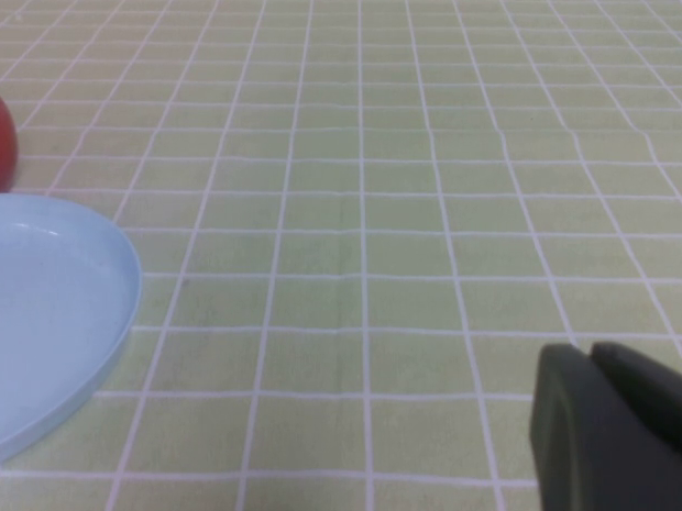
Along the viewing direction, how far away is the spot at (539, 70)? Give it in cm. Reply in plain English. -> Looking through the camera, the spot at (539, 70) is about 53.5 centimeters away.
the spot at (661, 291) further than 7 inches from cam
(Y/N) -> Y.
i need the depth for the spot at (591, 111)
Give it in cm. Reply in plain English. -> The estimated depth of the spot at (591, 111) from the camera is 48.5 centimeters.
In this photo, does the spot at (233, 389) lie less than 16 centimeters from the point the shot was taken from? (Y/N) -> N.
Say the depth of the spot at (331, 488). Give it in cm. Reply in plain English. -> In camera coordinates, the spot at (331, 488) has a depth of 25.5 centimeters.
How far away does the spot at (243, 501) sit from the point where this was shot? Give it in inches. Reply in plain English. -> From where the picture was taken, the spot at (243, 501) is about 9.9 inches away.
